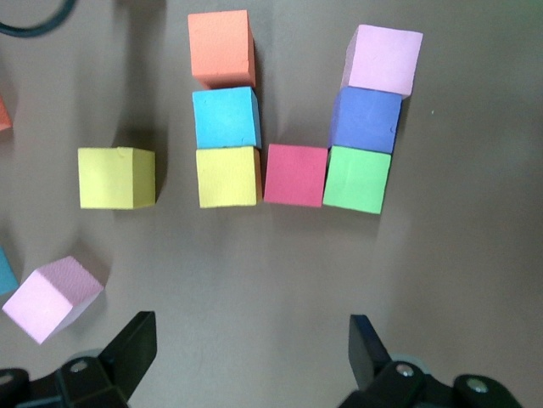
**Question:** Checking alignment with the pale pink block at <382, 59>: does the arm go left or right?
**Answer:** Right.

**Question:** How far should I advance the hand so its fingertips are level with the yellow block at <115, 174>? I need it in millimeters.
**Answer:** Roughly 188 millimetres.

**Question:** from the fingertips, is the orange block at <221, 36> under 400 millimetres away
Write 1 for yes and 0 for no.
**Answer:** 1

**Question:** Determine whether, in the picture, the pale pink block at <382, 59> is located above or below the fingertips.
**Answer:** Above.

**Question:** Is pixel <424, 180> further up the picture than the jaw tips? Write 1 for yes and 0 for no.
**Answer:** 1.

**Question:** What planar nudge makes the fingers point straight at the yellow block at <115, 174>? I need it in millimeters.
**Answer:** 157 millimetres to the left; 81 millimetres up.

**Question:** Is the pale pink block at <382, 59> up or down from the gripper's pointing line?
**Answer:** Up.

